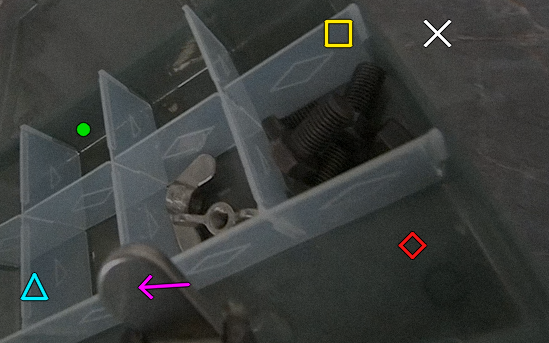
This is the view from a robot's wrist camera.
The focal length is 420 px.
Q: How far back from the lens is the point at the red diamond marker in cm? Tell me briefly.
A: Somewhere near 22 cm.
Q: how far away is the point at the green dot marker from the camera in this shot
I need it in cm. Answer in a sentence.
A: The point at the green dot marker sits about 29 cm away.
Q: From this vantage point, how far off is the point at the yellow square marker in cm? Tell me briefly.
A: 20 cm, roughly.
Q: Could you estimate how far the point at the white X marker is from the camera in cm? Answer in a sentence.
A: It's roughly 24 cm from the lens.
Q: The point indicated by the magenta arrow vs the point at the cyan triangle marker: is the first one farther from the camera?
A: no
